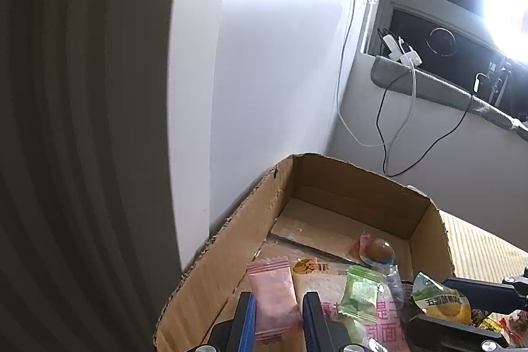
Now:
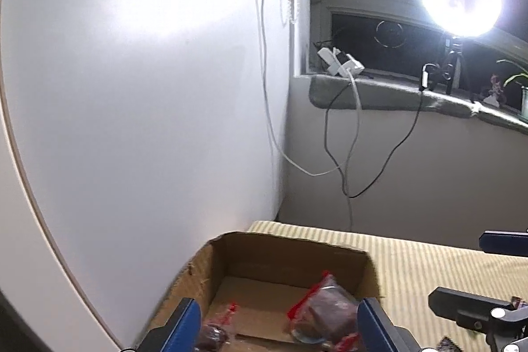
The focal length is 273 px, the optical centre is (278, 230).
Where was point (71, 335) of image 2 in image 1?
[192, 163]
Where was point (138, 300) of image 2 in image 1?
[235, 175]
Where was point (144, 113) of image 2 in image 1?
[289, 16]
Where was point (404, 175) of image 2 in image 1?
[440, 167]
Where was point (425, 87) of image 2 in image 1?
[475, 92]
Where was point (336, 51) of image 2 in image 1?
[401, 41]
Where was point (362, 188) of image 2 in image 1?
[399, 170]
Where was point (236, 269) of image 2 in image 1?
[304, 192]
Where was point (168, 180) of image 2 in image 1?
[283, 82]
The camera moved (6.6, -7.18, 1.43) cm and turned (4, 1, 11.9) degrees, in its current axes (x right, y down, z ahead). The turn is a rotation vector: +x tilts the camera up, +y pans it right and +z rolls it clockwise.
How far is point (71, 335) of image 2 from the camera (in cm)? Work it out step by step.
Match in image 1: (192, 163)
Lens distortion: too large to triangulate
Depth by eye ≈ 10.9 cm
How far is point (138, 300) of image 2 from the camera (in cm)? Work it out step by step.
Match in image 1: (235, 175)
Lens distortion: too large to triangulate
Depth by eye ≈ 18.4 cm
